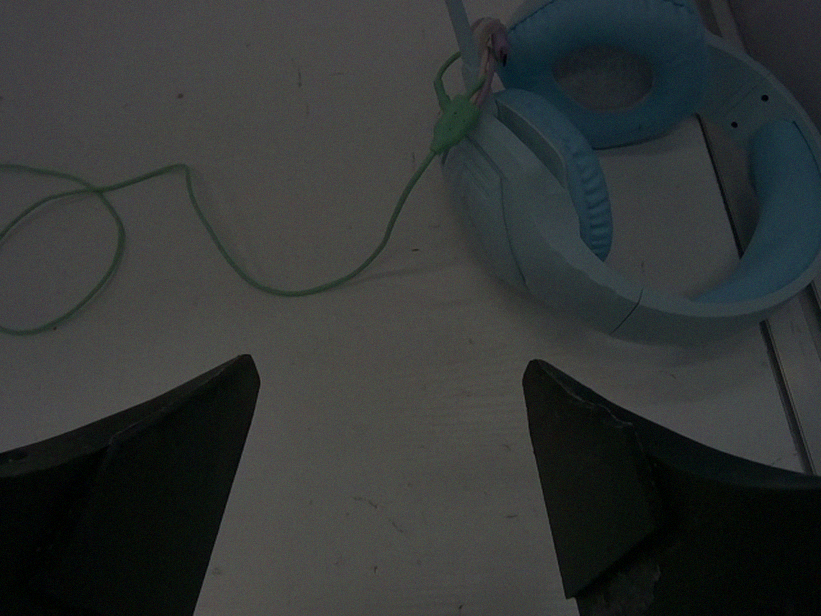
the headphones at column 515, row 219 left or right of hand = right
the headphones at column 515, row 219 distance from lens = 9.6 inches
